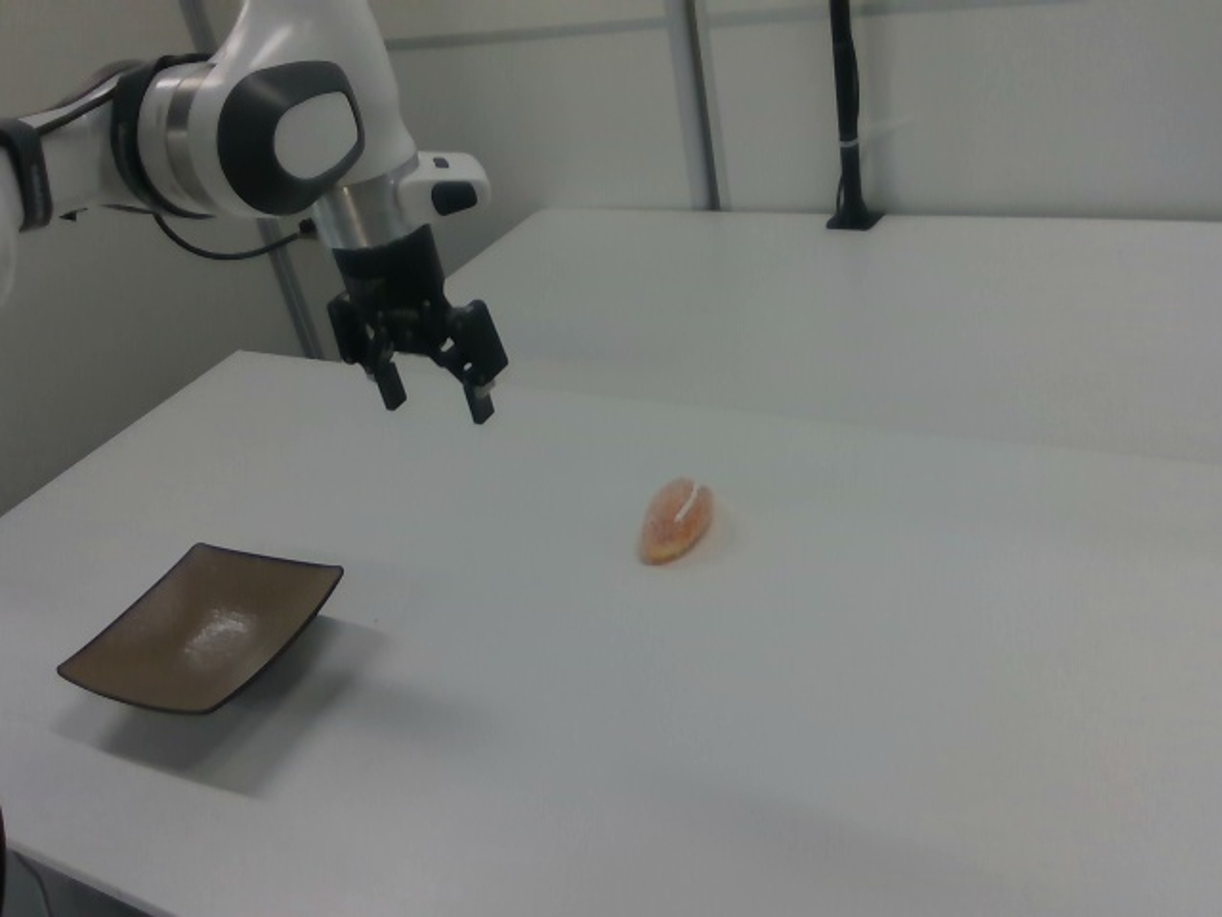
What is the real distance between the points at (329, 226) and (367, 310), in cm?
7.2
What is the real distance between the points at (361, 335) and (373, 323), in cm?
4.9
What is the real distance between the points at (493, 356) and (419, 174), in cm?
15.1
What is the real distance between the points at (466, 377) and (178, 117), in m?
0.283
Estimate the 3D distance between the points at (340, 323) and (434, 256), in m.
0.114
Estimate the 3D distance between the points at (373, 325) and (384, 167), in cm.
15.2
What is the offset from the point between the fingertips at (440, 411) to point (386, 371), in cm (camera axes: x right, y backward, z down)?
-4.5, -0.2, -3.3
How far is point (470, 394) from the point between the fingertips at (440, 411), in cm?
5.9
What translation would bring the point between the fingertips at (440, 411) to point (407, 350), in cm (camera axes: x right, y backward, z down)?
-1.9, 4.4, -4.6
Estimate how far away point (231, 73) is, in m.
0.705
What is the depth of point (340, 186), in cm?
79.9
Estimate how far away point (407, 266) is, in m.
0.849
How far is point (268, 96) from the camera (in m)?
0.701
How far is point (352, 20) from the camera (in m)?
0.758
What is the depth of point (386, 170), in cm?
80.6
